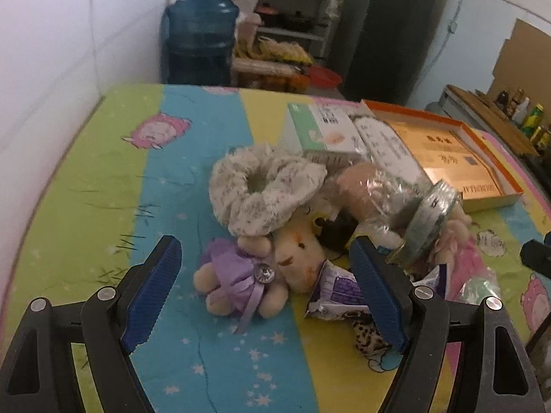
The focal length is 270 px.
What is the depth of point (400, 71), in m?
1.97
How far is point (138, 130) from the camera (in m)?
0.32
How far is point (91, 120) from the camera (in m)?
0.32
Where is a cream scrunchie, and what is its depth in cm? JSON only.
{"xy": [269, 195], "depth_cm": 19.4}
